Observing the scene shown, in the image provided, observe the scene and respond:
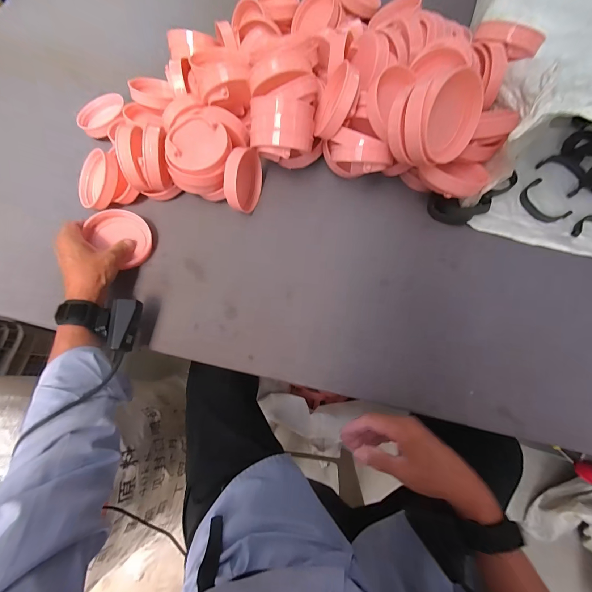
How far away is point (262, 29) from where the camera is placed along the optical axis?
52.7cm

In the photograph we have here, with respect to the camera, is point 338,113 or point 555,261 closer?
point 338,113

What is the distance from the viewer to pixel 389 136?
0.38m

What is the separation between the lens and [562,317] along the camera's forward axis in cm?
43.1

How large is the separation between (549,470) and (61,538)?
1.33 meters

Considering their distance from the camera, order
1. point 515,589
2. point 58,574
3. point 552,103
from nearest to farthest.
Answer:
point 58,574, point 515,589, point 552,103

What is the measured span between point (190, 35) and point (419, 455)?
2.489ft

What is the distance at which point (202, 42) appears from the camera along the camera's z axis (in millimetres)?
541

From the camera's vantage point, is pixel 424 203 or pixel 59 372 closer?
pixel 59 372

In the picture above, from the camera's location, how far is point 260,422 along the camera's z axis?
59.1 cm

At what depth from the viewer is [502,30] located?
1.462ft

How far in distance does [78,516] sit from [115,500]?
339mm

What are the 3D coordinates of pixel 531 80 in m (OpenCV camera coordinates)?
(0.334, -0.307, 0.409)

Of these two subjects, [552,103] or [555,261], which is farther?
[555,261]

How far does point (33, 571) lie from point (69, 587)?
0.094 feet

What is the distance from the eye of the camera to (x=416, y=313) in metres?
0.44

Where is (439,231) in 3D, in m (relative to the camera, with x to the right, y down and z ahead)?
(0.235, -0.106, 0.472)

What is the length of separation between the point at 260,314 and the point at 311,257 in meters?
0.13

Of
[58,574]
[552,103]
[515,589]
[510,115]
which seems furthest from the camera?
[510,115]

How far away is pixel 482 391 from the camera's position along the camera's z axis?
401mm

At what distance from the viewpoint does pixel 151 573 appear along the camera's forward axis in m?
0.92

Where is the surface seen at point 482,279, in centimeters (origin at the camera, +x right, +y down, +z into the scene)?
(29.3, -2.5, 45.1)

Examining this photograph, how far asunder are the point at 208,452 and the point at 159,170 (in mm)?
487
